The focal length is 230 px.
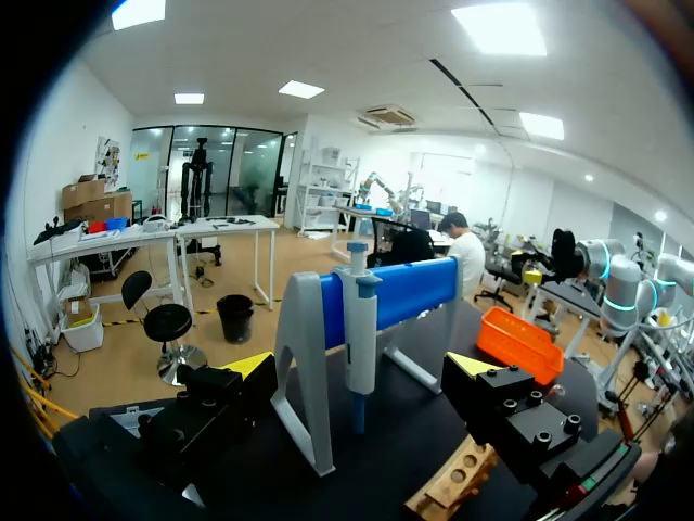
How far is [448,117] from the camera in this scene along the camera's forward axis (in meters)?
2.918

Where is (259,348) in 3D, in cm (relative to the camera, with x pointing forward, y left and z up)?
(143.9, 68.6, -53.6)

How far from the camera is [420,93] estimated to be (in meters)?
2.336

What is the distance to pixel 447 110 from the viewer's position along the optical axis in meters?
2.642

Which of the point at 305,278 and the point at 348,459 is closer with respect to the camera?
the point at 305,278

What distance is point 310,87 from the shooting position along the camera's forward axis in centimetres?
252.3

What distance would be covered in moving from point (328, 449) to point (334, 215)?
4.865 metres

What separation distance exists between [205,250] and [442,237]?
2841 mm

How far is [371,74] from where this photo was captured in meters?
2.038

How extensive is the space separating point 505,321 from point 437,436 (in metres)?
0.474

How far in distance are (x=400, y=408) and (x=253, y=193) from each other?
5.819m

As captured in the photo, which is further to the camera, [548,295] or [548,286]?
[548,286]

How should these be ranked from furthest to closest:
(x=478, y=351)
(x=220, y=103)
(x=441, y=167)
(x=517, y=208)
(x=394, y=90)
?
(x=441, y=167)
(x=517, y=208)
(x=220, y=103)
(x=394, y=90)
(x=478, y=351)

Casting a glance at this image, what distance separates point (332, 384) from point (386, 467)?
193 millimetres

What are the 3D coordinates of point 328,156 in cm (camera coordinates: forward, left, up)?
(430.6, 62.3, 237.2)

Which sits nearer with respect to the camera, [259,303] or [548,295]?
[548,295]

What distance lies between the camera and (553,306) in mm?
2719

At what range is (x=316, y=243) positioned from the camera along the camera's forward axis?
13.154 feet

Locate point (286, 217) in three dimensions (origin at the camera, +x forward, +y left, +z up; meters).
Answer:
(4.799, 1.568, 1.193)

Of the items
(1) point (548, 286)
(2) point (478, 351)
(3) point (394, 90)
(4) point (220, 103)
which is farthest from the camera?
(4) point (220, 103)

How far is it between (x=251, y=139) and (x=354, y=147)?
98.43 inches

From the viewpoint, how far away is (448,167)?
5.198m

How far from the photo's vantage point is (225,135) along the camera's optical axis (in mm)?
3958
